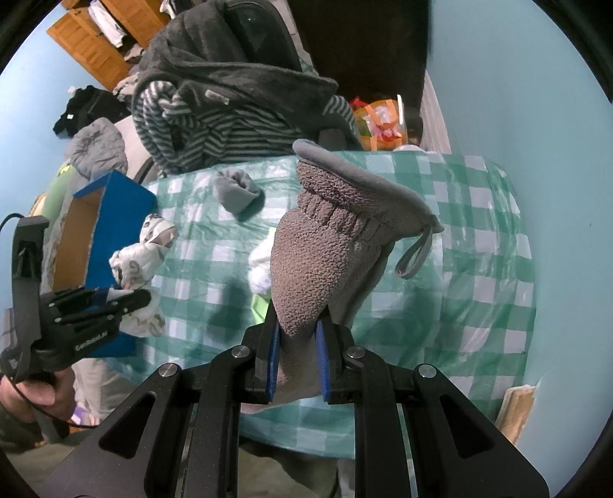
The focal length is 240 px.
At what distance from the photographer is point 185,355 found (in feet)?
0.941

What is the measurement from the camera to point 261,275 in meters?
0.241

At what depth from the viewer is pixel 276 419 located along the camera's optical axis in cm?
23.1

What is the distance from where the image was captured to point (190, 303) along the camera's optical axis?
1.006ft

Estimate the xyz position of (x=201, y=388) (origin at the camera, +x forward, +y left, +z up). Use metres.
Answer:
(0.064, 0.032, -0.046)

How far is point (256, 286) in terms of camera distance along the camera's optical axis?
0.242 metres

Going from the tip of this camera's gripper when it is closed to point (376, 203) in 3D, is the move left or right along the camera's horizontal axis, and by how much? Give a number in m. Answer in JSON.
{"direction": "right", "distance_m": 0.033}

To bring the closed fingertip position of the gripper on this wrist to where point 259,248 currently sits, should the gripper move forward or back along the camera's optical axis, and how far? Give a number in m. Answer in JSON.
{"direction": "forward", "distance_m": 0.125}

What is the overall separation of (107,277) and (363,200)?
1.250 ft

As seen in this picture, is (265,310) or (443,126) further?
(443,126)

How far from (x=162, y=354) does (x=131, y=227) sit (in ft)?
0.724

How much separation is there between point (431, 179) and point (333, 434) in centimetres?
33.5

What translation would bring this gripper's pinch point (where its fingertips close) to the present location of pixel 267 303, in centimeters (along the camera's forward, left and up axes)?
(14.3, 3.6, -2.9)

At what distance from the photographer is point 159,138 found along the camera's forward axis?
473mm

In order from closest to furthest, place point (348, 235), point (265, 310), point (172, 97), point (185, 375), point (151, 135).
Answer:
point (185, 375) → point (348, 235) → point (265, 310) → point (172, 97) → point (151, 135)

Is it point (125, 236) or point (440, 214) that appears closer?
point (440, 214)

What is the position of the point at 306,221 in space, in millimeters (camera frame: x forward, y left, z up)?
(106, -4, 12)

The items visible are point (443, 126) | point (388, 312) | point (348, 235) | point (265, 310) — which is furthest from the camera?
point (443, 126)

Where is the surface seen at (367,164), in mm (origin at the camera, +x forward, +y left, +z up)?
(290, -93, 111)

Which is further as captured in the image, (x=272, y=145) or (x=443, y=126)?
(x=443, y=126)

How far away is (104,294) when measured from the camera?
0.180m

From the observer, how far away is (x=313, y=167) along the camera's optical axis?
0.100 meters

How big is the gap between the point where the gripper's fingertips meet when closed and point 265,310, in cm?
15.1

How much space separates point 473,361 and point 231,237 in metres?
0.345

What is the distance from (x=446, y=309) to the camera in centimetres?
21.4

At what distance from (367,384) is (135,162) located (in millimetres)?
1234

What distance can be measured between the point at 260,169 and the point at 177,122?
0.315 meters
